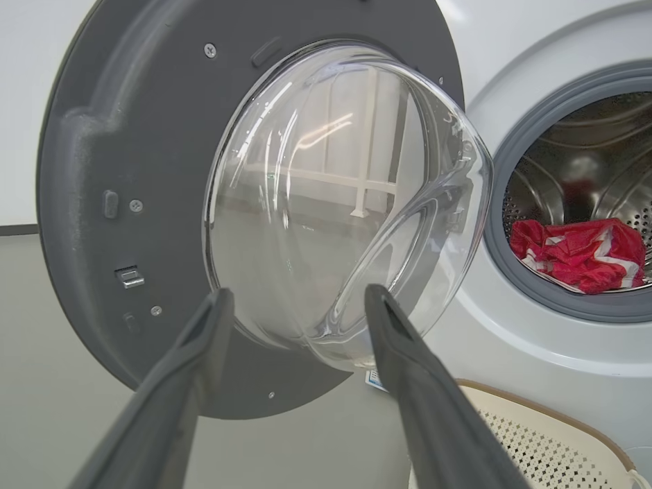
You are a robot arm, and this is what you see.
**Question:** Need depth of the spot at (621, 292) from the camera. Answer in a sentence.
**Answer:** Seen from the camera, the spot at (621, 292) lies at a depth of 498 mm.

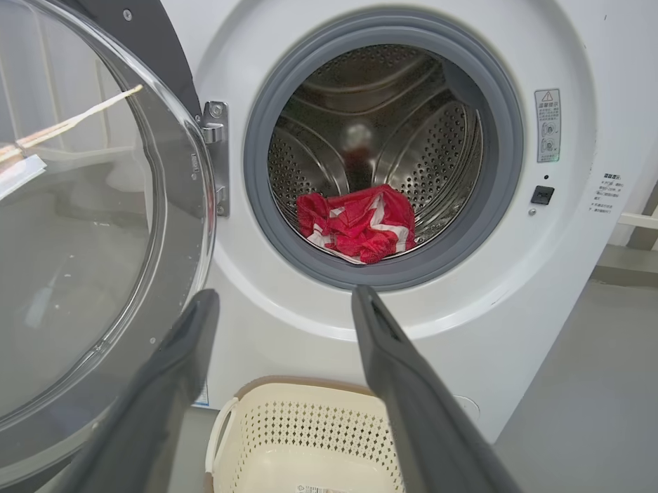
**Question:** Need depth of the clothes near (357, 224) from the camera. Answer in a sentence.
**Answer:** Seen from the camera, the clothes near (357, 224) lies at a depth of 536 mm.

